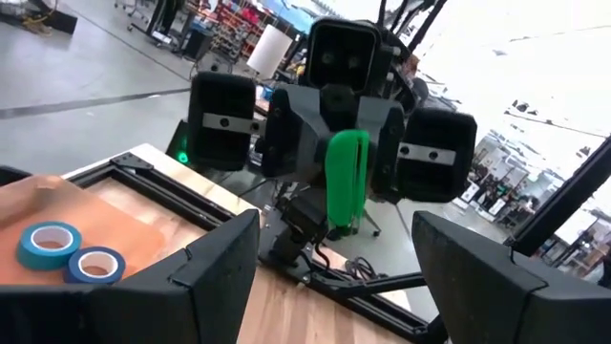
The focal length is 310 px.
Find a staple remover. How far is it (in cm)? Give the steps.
Pixel: (348, 182)
Edges: (325, 182), (366, 185)
Span in pixels = √((366 − 325)² + (185 − 182)²) = 41 px
Actual span ≈ 1.7 cm
Distance = focal length × actual span ÷ span in pixels = 310 × 1.7 ÷ 41 = 12.9 cm
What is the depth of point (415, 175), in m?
0.222
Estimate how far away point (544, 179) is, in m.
4.424
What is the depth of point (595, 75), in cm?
418.3
